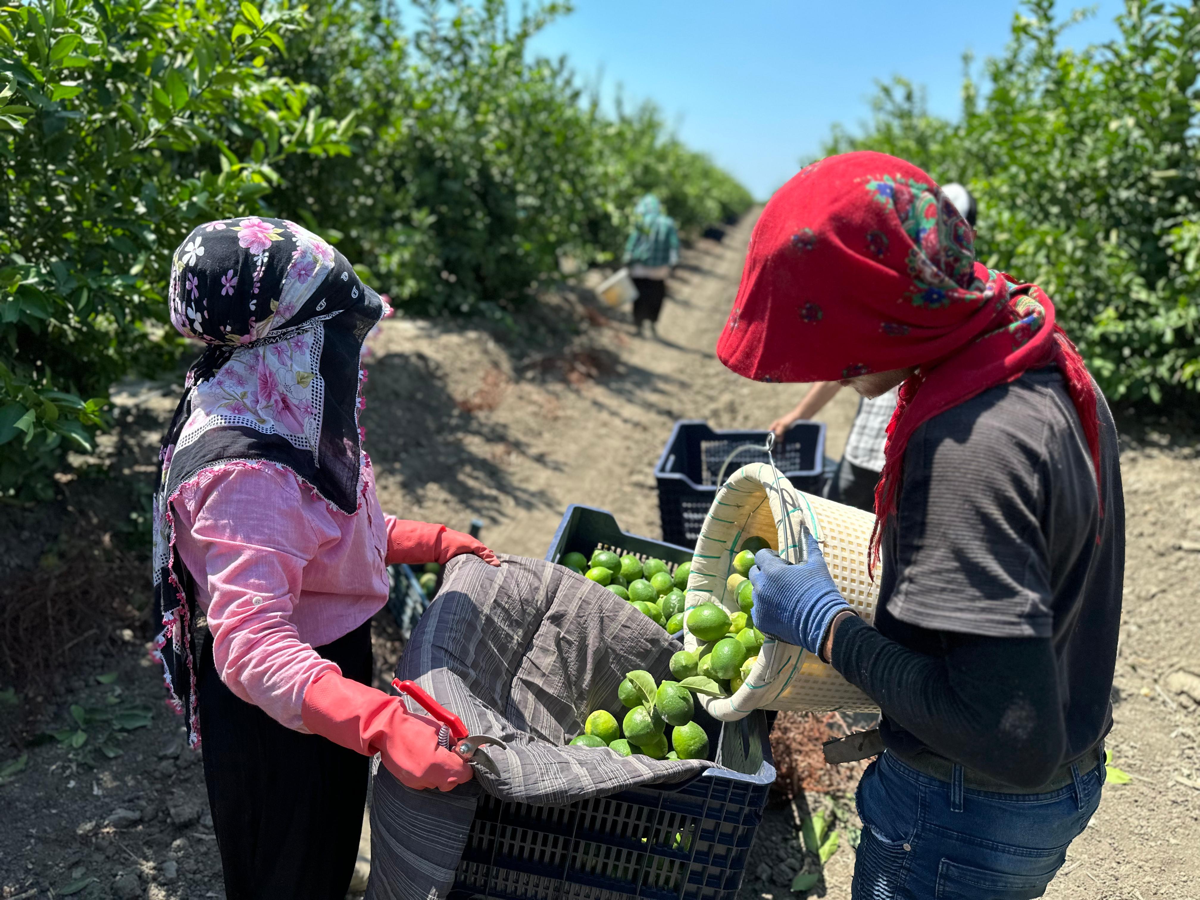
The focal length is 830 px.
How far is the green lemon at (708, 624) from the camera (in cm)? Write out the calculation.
Edges: (686, 623), (731, 623)
True size ≈ 12.5 cm
Size in the image = 731 - 686 = 45 px
Distance from the camera = focal length * true size / size in the image = 830 * 12.5 / 45 = 230.6 cm
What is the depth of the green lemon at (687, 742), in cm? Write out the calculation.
Edges: (691, 720), (690, 759)
True size ≈ 9.9 cm
Size in the image = sqrt((691 - 690)^2 + (759 - 720)^2) = 39 px
Distance from the camera = focal length * true size / size in the image = 830 * 9.9 / 39 = 210.7 cm
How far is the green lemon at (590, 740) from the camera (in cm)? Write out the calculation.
Edges: (570, 740), (608, 744)
True size ≈ 9.5 cm
Size in the image = sqrt((608 - 570)^2 + (744 - 740)^2) = 38 px
Distance from the camera = focal length * true size / size in the image = 830 * 9.5 / 38 = 207.5 cm
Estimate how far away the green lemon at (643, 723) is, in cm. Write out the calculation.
Edges: (622, 725), (665, 725)
True size ≈ 11.2 cm
Size in the image = 665 - 622 = 43 px
Distance from the camera = focal length * true size / size in the image = 830 * 11.2 / 43 = 216.2 cm
